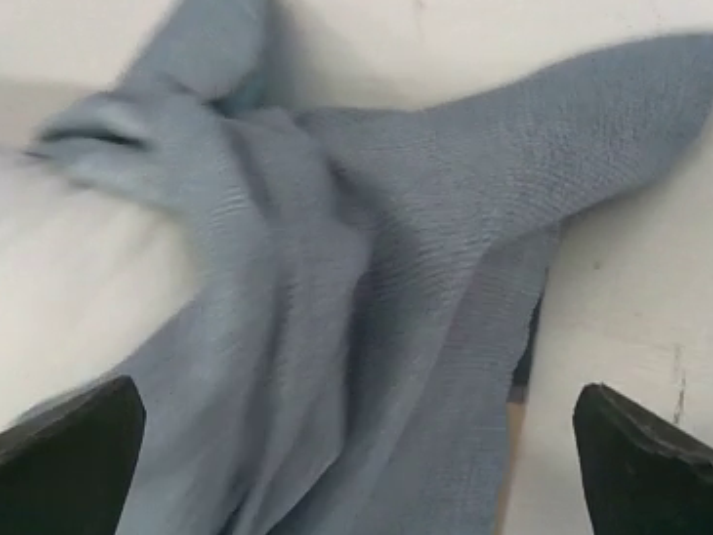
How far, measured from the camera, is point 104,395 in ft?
0.433

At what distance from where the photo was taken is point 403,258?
28.0cm

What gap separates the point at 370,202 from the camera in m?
0.287

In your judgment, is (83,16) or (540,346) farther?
(83,16)

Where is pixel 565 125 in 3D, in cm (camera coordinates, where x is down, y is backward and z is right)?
(-5.2, -28.1, 7.7)

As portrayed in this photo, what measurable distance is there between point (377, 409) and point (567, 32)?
196mm

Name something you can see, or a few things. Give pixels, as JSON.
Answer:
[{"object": "pillowcase", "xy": [348, 379]}]

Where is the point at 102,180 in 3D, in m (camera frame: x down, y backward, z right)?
(-0.029, -0.264, -0.085)

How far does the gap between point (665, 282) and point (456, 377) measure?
0.097m

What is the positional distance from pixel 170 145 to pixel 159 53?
0.166 meters

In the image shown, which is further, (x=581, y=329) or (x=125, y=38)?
(x=125, y=38)

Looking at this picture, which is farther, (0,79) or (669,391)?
(0,79)

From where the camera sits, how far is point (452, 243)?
0.275m

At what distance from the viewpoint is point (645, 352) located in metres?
0.311

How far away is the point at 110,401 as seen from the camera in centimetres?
13.3

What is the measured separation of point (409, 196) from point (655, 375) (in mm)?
128

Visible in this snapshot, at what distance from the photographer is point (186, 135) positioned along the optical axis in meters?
0.260

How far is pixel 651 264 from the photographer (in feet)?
1.039
